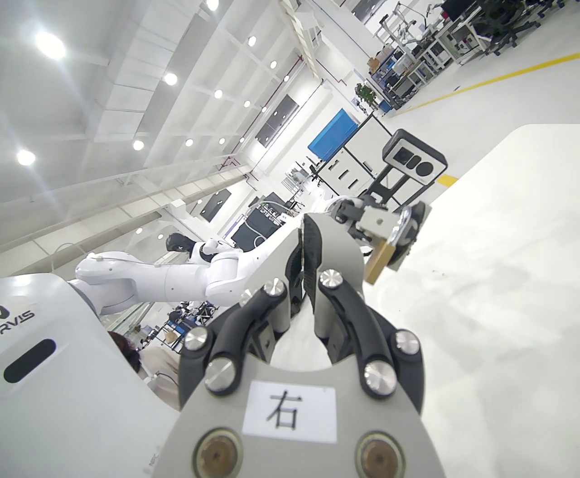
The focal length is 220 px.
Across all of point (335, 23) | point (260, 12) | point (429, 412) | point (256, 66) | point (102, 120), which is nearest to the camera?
point (429, 412)

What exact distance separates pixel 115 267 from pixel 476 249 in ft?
2.384

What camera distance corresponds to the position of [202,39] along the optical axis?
113.24 inches

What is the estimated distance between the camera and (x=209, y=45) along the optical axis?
3133 millimetres

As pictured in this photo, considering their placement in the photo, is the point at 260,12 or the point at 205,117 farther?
the point at 205,117

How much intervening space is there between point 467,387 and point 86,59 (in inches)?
142.57

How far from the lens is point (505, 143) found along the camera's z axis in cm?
43.8

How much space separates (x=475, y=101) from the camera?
231.6 cm

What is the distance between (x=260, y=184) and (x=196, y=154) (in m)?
1.658

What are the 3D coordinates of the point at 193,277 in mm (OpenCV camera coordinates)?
(-245, 125, 539)

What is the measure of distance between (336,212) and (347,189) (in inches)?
64.17

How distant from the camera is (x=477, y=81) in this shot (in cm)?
260.4

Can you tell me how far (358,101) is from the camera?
5024 millimetres

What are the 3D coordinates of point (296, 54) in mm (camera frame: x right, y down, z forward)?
(124, -4101, 5031)

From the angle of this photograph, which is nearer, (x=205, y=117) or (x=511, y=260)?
(x=511, y=260)

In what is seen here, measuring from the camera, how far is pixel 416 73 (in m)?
4.127

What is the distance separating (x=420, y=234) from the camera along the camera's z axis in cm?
48.6
